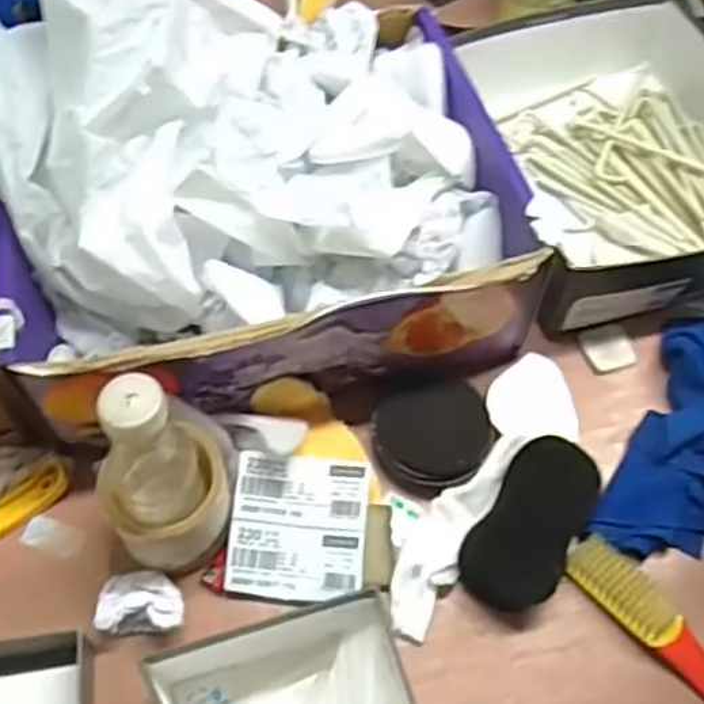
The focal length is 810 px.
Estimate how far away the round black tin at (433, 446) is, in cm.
63.7
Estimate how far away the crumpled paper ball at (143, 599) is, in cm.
58.5
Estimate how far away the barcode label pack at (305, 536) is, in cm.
59.8
